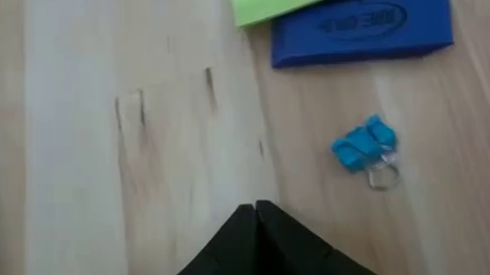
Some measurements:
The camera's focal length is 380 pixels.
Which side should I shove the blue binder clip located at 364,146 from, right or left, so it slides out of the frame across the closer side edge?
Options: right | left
left
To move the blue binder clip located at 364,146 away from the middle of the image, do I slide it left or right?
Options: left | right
right
